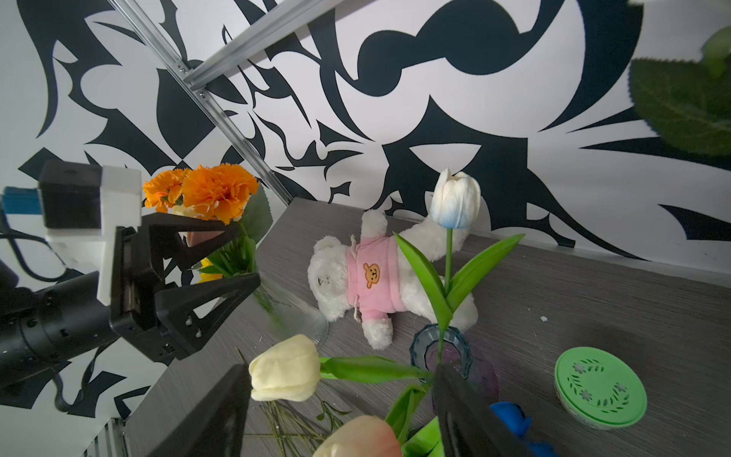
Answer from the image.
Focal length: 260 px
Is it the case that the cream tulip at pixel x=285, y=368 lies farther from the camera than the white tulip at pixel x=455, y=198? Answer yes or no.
No.

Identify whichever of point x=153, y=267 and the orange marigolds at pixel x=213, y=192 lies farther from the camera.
orange marigolds at pixel x=213, y=192

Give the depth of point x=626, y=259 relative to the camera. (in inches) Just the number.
14.3

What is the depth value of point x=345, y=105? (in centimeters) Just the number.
45.2

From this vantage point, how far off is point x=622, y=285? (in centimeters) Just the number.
33.5

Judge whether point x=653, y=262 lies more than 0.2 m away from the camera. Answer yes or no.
Yes.

